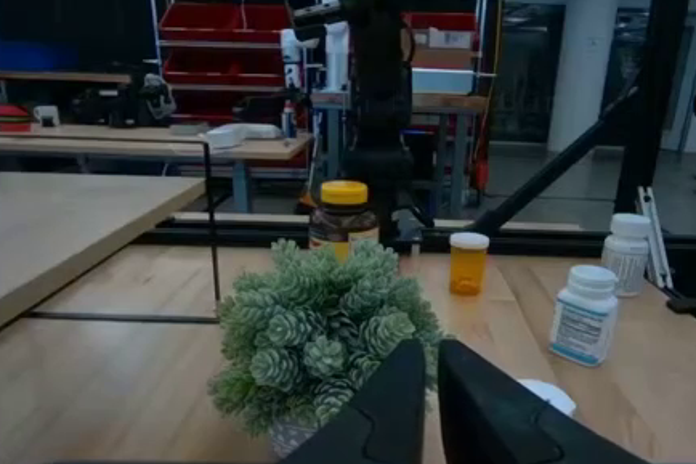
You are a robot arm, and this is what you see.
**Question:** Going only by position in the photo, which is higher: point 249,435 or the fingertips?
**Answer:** The fingertips

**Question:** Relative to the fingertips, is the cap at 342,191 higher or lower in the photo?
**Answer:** Higher

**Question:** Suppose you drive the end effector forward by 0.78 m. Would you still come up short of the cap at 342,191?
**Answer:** No

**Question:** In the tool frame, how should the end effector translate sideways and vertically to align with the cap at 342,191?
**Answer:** Left by 5.9 cm, then down by 4.0 cm

